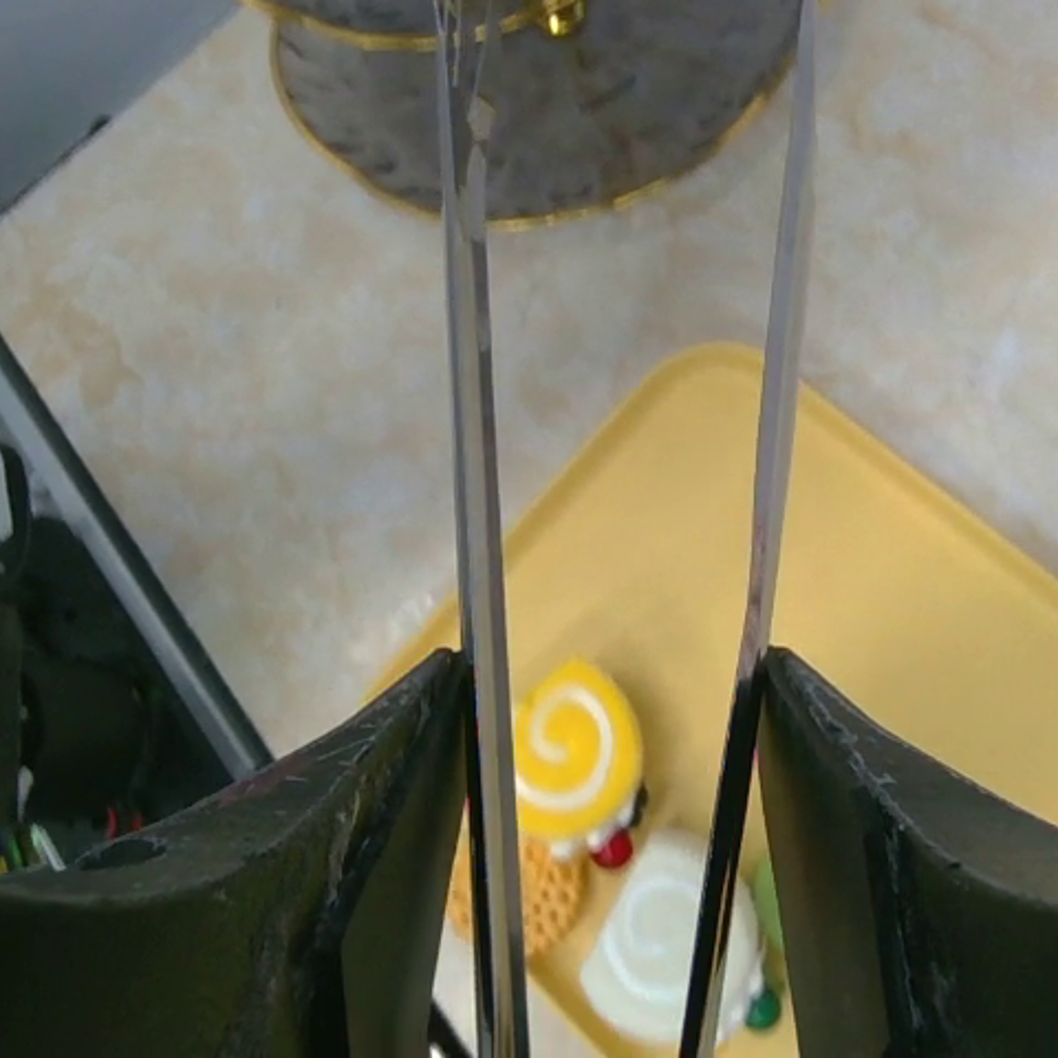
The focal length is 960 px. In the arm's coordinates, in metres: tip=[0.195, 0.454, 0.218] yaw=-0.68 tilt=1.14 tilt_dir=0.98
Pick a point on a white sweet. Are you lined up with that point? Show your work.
White sweet: pixel (635, 970)
Where the gripper would land if lowered vertically: (726, 737)
Offset right in the picture ~ -0.027 m
Offset up in the picture ~ -0.073 m
Picture right, in the arm's axes = (cos(yaw), sin(yaw)) = (cos(-0.68), sin(-0.68)) = (0.778, -0.629)
Picture up, in the arm's axes = (-sin(yaw), cos(yaw)) = (0.629, 0.778)
Move = offset right * picture right + offset up * picture up = -0.027 * (0.778, -0.629) + (-0.073) * (0.629, 0.778) = (-0.067, -0.040) m
Goal = tip + move = (0.195, 0.454) + (-0.067, -0.040) = (0.128, 0.414) m
Length of the move = sqrt((-0.067)**2 + (-0.040)**2) = 0.078 m
Lined up (within 0.02 m)? 0.078 >= 0.02, so no
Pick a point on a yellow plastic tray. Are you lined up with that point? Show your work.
Yellow plastic tray: pixel (979, 660)
Where the gripper would land if lowered vertically: (726, 737)
Offset right in the picture ~ 0.087 m
Offset up in the picture ~ 0.026 m
Picture right, in the arm's axes = (cos(yaw), sin(yaw)) = (cos(-0.68), sin(-0.68)) = (0.778, -0.629)
Picture up, in the arm's axes = (-sin(yaw), cos(yaw)) = (0.629, 0.778)
Move = offset right * picture right + offset up * picture up = 0.087 * (0.778, -0.629) + 0.026 * (0.629, 0.778) = (0.084, -0.034) m
Goal = tip + move = (0.195, 0.454) + (0.084, -0.034) = (0.279, 0.420) m
Length of the move = sqrt(0.084**2 + (-0.034)**2) = 0.091 m
Lined up (within 0.02 m)? 0.091 >= 0.02, so no
